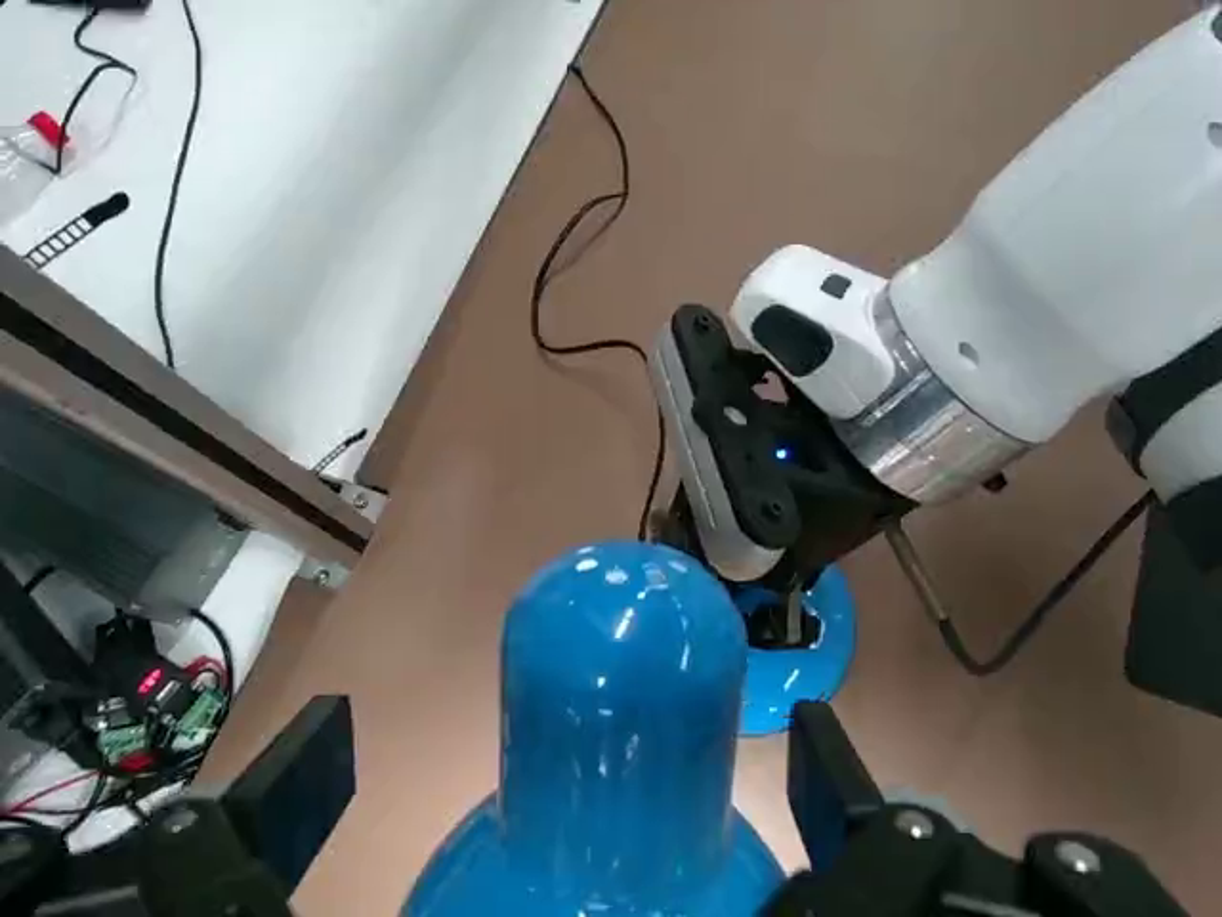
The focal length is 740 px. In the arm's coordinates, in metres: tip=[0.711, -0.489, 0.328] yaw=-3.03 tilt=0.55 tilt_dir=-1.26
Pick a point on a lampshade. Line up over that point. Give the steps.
Lampshade: at (621, 698)
Going straight down, the gripper lands at: (575, 709)
Error right in the image ≈ 0.012 m
Error up in the image ≈ 0.000 m
Image right, in the arm's axes = (cos(yaw), sin(yaw)) = (cos(-3.03), sin(-3.03)) = (-0.994, -0.111)
Image up, in the arm's axes = (-sin(yaw), cos(yaw)) = (0.111, -0.994)
Move = error right * image right + error up * image up = 0.012 * (-0.994, -0.111) + 0.000 * (0.111, -0.994) = (-0.012, -0.001) m
New position = tip + move = (0.711, -0.489) + (-0.012, -0.001) = (0.699, -0.490) m
Distance to move = sqrt((-0.012)^2 + (-0.001)^2) = 0.012 m
Lined up before moving (within 0.02 m)? 0.012 < 0.02, so yes
